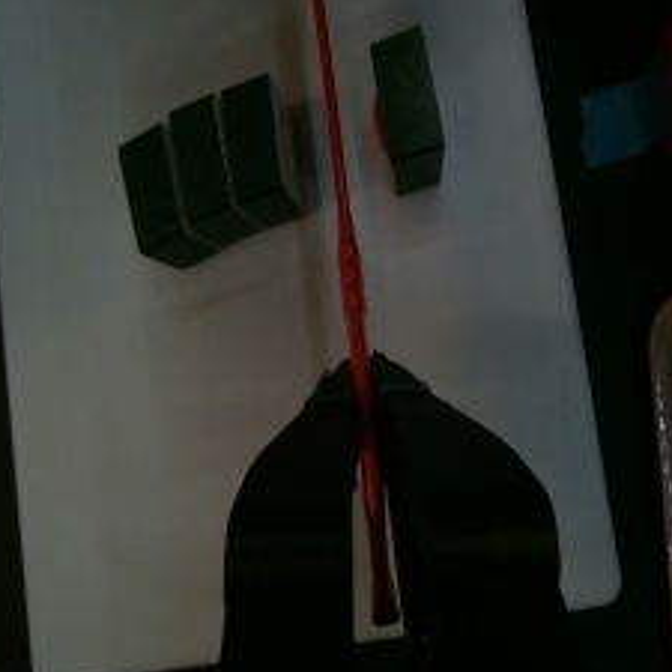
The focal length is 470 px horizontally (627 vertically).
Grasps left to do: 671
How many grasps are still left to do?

There are 671 grasps left to do.

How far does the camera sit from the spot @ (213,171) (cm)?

17.7 centimeters

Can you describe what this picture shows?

A black gripper holds a long, thin red item over a white board with four dark green blocks on it, three side by side on the left and one on the right.

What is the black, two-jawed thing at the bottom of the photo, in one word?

Gripper

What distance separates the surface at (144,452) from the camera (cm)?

22.6 centimeters

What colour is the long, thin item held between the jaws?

Red

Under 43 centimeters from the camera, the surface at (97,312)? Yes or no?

yes

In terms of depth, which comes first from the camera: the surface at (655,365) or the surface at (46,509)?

the surface at (655,365)

